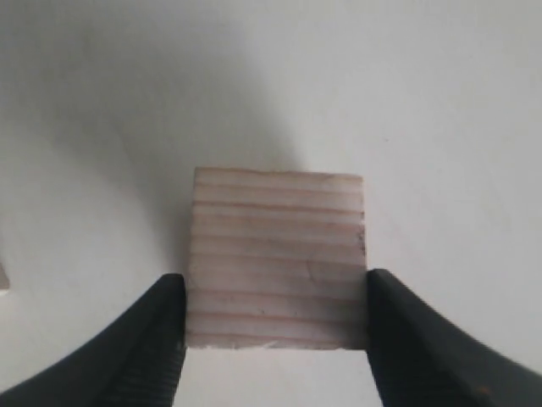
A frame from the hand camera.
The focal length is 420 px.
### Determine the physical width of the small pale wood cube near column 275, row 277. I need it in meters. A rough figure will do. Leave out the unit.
0.05

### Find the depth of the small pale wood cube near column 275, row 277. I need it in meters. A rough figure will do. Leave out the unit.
0.11

